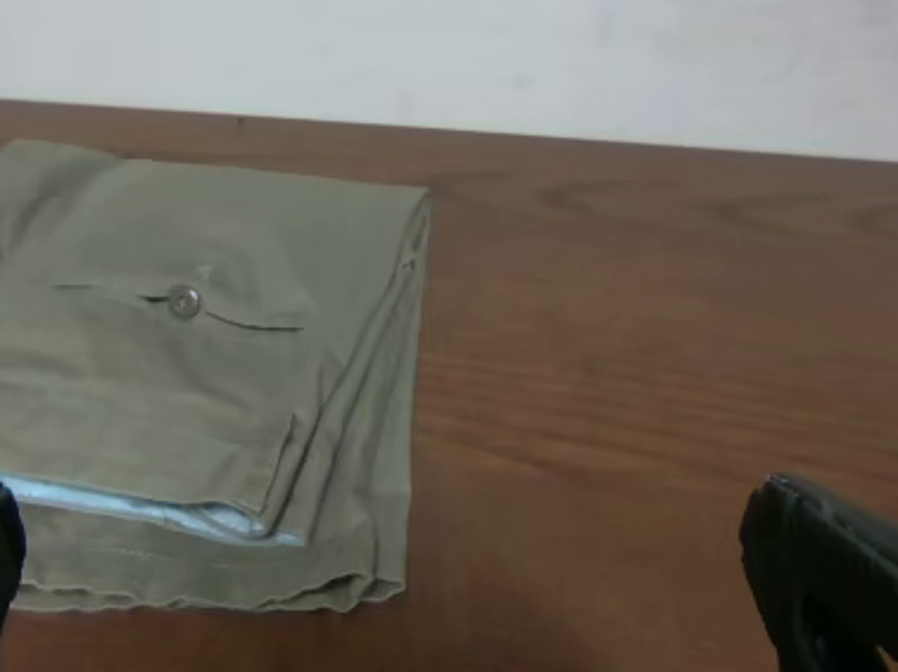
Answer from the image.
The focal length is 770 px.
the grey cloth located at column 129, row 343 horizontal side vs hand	Left.
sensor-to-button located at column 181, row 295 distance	14.6 inches.
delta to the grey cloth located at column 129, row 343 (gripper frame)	Left: 4.4 inches / down: 4.5 inches / forward: 8.4 inches.
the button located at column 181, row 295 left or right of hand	Left.
